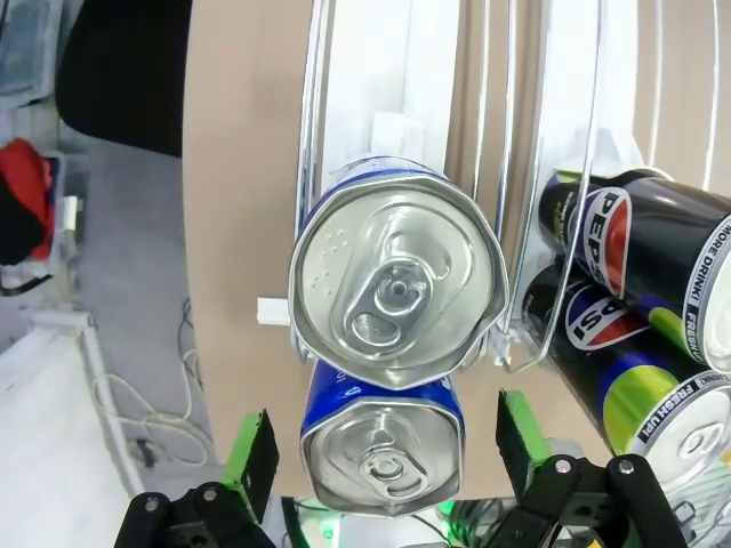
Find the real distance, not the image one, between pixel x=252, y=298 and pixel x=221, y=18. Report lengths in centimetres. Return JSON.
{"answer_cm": 16.7}
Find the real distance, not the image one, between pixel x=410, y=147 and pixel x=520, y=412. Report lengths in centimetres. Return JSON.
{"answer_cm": 14.5}
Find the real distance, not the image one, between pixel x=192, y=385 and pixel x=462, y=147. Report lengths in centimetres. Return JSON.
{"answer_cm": 134.0}
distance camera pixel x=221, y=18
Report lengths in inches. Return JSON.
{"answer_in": 7.4}
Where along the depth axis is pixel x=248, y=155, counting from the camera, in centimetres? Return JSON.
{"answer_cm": 21.6}
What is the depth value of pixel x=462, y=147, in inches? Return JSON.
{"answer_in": 8.4}
